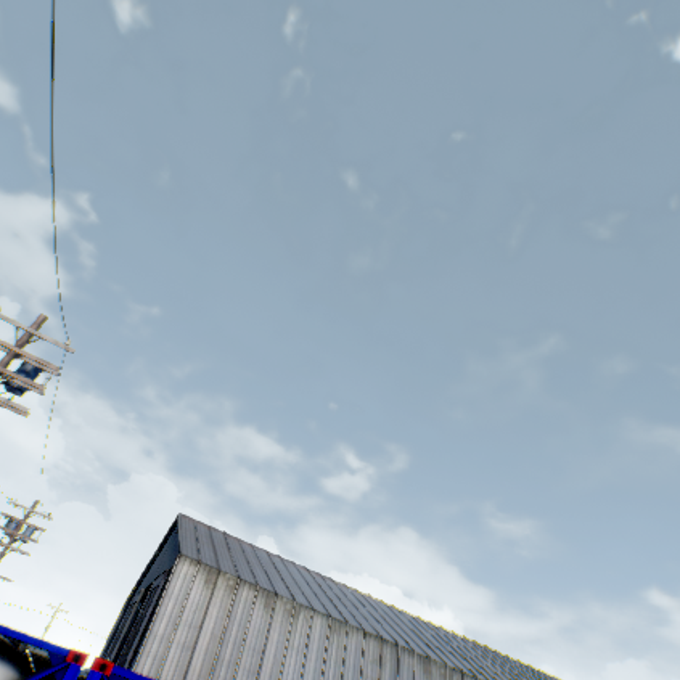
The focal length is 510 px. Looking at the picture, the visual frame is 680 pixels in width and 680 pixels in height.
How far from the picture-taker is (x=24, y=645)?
602 cm

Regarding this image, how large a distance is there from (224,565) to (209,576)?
2.34 m

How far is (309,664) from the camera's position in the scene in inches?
1266

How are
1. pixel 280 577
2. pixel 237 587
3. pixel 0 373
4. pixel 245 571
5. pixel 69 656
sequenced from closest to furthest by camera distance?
pixel 69 656
pixel 0 373
pixel 237 587
pixel 245 571
pixel 280 577

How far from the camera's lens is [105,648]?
47.1m

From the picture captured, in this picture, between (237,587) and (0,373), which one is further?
(237,587)

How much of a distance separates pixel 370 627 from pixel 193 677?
1419 cm

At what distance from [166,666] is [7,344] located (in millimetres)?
24341

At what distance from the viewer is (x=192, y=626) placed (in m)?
30.1

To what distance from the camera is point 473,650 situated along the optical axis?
47.3 metres

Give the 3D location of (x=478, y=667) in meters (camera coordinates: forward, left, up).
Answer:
(41.16, -11.31, -27.53)

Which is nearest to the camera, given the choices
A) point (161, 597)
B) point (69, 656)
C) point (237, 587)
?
point (69, 656)

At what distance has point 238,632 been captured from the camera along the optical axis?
31.3 metres

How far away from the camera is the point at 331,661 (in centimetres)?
3305

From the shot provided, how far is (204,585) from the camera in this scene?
32163 millimetres

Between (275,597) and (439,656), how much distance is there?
1455 centimetres

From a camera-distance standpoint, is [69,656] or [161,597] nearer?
[69,656]

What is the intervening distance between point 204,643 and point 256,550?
15.0 meters

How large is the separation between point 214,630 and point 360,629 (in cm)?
1095

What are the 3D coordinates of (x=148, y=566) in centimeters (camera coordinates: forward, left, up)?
(4775, 1857, -2242)

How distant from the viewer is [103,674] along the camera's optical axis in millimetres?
5765

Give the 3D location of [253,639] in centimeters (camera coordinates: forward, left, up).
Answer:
(3145, 560, -1941)

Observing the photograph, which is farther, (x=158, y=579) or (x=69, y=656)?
(x=158, y=579)
